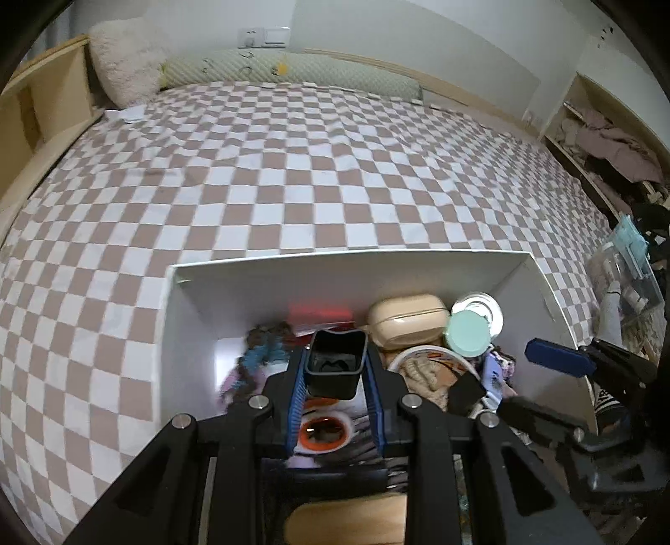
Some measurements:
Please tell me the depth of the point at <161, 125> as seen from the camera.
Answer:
0.373 metres.
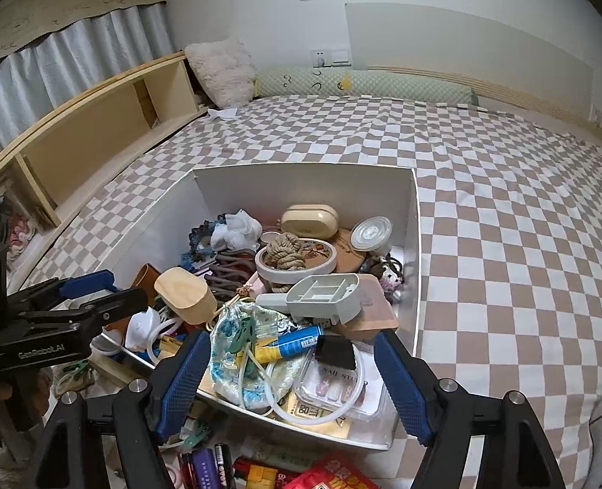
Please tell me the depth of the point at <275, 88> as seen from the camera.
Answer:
0.945 metres.
